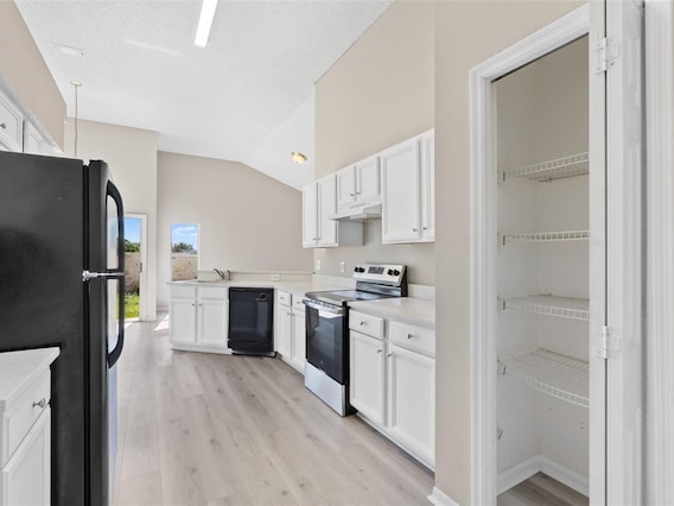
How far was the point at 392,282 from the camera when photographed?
300 centimetres

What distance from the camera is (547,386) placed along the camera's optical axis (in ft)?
4.54

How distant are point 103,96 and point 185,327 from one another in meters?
3.50

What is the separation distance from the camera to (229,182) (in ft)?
28.3

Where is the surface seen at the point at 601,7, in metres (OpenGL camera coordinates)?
(0.73, 0.67, -0.96)

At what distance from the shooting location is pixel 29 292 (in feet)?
4.57

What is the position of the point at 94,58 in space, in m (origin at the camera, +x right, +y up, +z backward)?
(-2.73, 2.19, -4.20)

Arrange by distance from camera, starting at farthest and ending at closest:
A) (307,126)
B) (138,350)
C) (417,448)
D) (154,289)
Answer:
(154,289)
(307,126)
(138,350)
(417,448)

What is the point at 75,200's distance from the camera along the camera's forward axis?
4.81ft

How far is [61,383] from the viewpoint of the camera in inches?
56.7

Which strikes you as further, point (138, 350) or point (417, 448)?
point (138, 350)

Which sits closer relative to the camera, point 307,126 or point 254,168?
point 307,126

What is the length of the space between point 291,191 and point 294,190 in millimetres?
103

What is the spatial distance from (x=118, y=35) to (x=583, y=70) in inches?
164

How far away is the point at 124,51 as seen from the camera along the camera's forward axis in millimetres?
4029

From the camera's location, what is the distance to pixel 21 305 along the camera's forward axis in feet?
4.53

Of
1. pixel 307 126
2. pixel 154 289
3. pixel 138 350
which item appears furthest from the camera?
pixel 154 289

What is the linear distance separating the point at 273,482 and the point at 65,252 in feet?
5.02

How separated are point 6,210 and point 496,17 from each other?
2.02 meters

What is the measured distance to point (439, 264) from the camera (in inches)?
67.3

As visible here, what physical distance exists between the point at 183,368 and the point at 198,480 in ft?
6.99

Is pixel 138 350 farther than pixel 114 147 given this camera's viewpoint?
No

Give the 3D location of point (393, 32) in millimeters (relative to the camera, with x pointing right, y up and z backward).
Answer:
(506, 1951, -3170)
